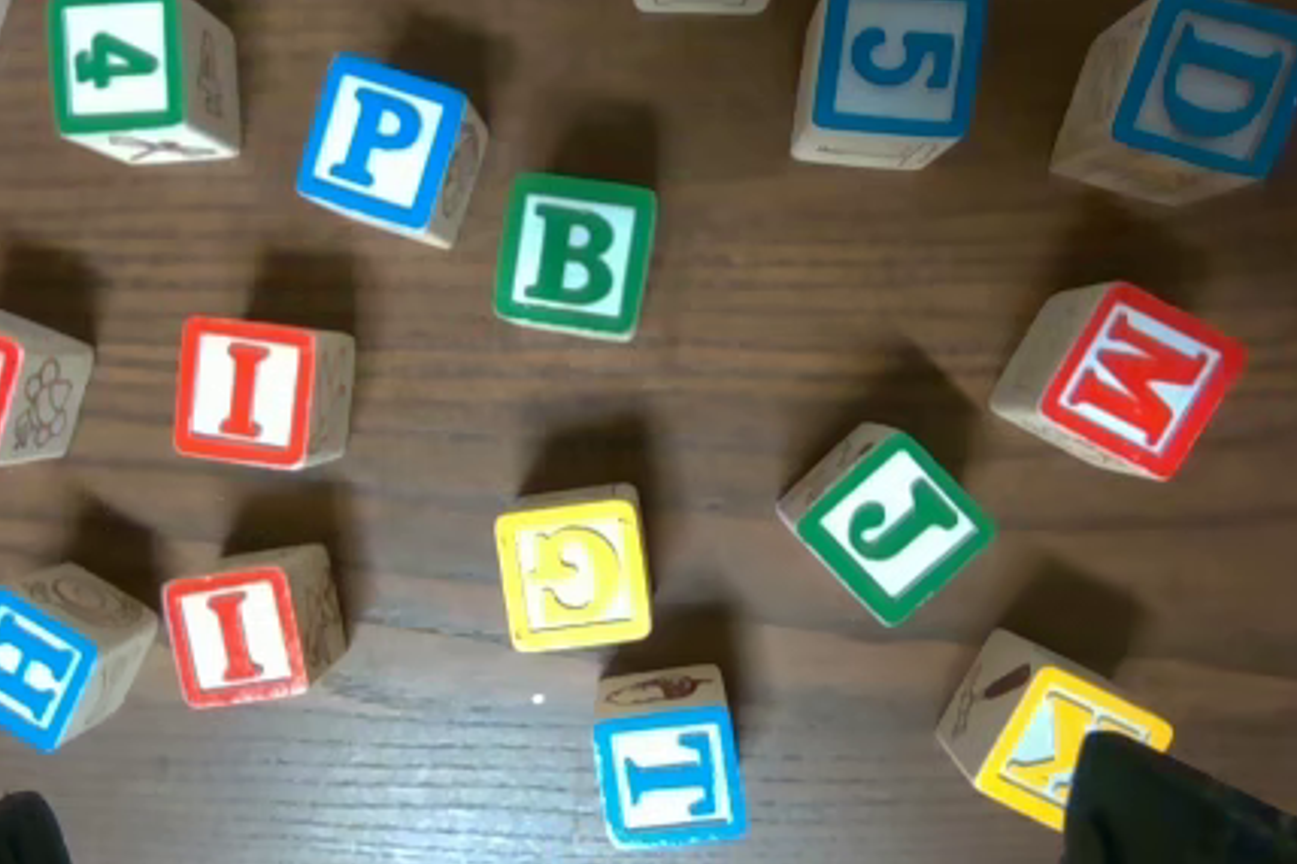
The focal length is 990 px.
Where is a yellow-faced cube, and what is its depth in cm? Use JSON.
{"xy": [568, 535], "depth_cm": 20.8}
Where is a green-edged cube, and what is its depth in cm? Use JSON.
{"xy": [577, 256], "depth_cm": 20.2}
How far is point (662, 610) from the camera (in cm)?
23.8
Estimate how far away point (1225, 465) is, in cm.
21.9
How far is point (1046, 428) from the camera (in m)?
0.203
